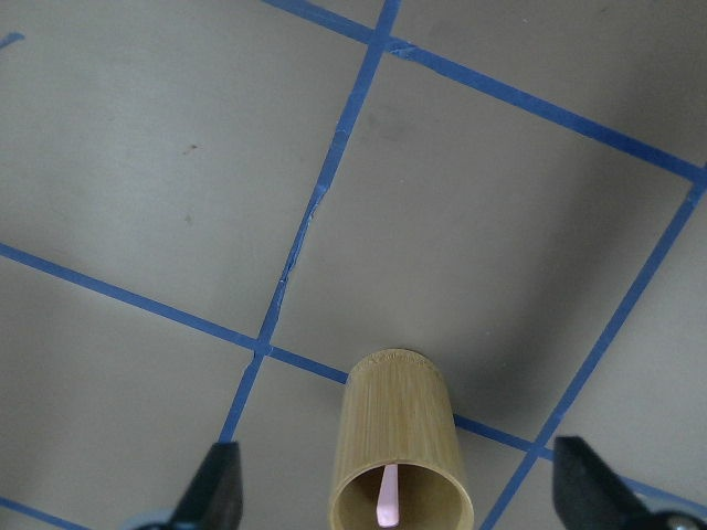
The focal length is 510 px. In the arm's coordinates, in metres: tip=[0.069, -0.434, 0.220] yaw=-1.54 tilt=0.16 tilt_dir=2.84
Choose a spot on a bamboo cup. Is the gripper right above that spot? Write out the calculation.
Bamboo cup: at (396, 411)
Spot straight below the gripper: (387, 266)
Error right in the image: about 0.004 m
Error up in the image: about -0.071 m
Image right, in the arm's axes = (cos(yaw), sin(yaw)) = (cos(-1.54), sin(-1.54)) = (0.031, -1.000)
Image up, in the arm's axes = (-sin(yaw), cos(yaw)) = (1.000, 0.031)
Move = error right * image right + error up * image up = 0.004 * (0.031, -1.000) + (-0.071) * (1.000, 0.031) = (-0.071, -0.006) m
New position = tip + move = (0.069, -0.434) + (-0.071, -0.006) = (-0.002, -0.440) m
Length of the move = sqrt((-0.071)^2 + (-0.006)^2) = 0.071 m
Lined up (within 0.02 m)? 0.071 >= 0.02, so no
